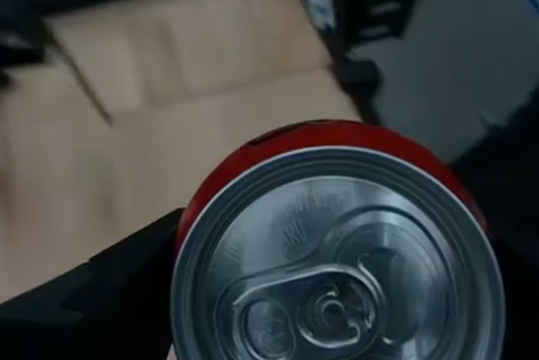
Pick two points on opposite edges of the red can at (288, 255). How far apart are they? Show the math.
Actual size ≈ 5.3 cm
Opposite edges: (177, 255), (494, 255)
Size in the image = 494 − 177 = 317 px
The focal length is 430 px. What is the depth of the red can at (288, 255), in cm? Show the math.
Distance = focal length × actual size ÷ size in the image = 430 × 5.3 ÷ 317 = 7.2 cm
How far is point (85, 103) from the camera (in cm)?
42.1
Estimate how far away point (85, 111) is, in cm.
41.6
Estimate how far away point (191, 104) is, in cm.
36.9
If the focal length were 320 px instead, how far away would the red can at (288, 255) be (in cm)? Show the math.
Distance = focal length × actual size ÷ size in the image = 320 × 5.3 ÷ 317 = 5.4 cm
